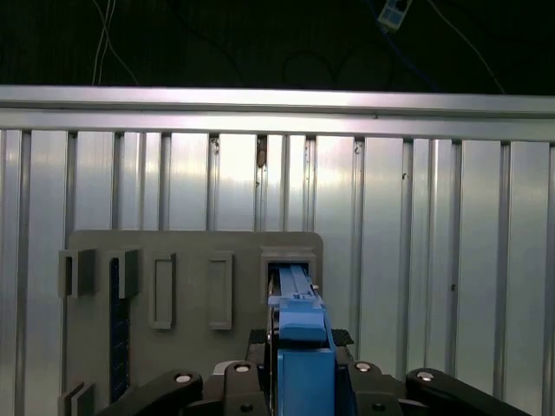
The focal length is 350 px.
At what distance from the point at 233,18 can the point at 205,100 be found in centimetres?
101.5

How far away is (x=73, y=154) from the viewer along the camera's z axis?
29.1cm

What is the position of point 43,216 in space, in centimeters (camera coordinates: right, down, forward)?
(-19.5, 0.4, 28.7)

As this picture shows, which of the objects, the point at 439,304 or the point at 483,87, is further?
the point at 483,87

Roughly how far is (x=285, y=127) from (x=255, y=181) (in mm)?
51

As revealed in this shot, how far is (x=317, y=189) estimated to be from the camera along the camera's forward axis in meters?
0.283

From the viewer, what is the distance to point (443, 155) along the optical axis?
0.281 metres

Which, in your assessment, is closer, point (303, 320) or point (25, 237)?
point (303, 320)

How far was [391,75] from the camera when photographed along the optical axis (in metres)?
1.115

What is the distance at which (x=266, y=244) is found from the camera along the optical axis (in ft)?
0.894

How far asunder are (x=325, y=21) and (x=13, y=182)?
109.7cm

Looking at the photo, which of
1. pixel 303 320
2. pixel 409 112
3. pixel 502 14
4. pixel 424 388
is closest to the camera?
pixel 424 388

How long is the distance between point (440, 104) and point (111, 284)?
0.291 meters

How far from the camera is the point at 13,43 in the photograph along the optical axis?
1.154 m

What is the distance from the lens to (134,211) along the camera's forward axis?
286 mm

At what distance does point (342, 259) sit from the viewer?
28.2cm

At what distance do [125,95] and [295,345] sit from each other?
251 millimetres

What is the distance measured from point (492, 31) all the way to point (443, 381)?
4.449 ft

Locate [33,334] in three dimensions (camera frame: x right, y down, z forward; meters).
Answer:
(-0.204, 0.103, 0.287)

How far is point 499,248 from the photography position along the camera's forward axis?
28.1cm

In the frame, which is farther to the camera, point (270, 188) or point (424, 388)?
point (270, 188)

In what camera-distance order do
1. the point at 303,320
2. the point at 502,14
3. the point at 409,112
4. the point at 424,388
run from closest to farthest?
the point at 424,388, the point at 303,320, the point at 409,112, the point at 502,14

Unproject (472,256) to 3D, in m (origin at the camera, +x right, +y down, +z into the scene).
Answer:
(0.161, 0.037, 0.280)
